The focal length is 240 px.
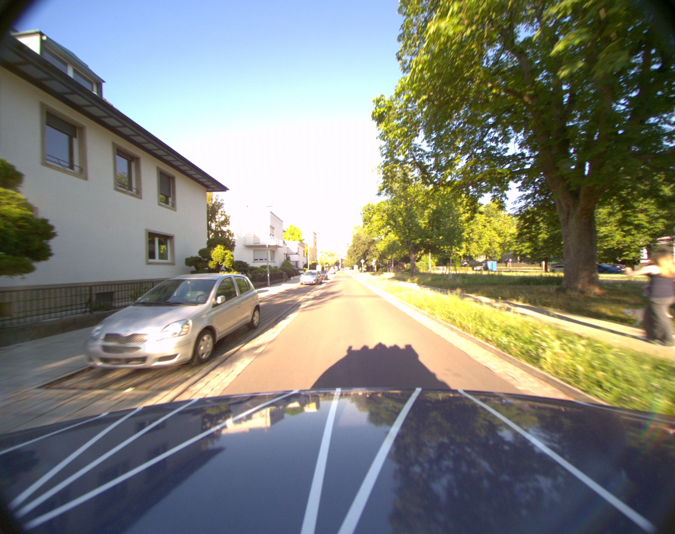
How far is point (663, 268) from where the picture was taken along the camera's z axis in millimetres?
3853

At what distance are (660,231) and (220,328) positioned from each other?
38.4 m

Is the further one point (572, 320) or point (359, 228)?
point (359, 228)

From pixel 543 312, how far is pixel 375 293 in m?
9.61

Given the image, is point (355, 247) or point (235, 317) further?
point (355, 247)

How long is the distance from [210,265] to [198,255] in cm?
93

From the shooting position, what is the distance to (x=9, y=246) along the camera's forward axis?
461cm

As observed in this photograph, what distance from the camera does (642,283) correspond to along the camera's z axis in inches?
159

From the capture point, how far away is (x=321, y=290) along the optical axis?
61.2 ft

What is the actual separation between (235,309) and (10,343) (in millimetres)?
4398

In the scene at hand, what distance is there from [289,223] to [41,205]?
6546 centimetres

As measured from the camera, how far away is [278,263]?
36.0 metres

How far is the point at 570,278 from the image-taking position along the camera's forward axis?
8.55 meters

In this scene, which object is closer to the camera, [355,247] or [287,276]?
[287,276]

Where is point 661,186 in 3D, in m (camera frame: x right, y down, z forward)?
(12.15, -3.11, 8.92)

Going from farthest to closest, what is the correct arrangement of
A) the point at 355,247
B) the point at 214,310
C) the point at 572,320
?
the point at 355,247 > the point at 572,320 > the point at 214,310

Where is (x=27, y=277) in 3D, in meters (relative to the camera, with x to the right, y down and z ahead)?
(-6.37, 0.16, 4.85)

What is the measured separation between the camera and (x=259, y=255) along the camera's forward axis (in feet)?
107

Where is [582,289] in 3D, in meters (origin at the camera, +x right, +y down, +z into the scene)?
(8.49, 0.68, 8.25)

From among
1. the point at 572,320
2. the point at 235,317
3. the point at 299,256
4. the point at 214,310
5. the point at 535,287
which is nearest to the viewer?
the point at 214,310

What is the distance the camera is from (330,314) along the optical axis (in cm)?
883

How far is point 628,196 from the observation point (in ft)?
36.2

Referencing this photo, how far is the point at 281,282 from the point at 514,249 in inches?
1521
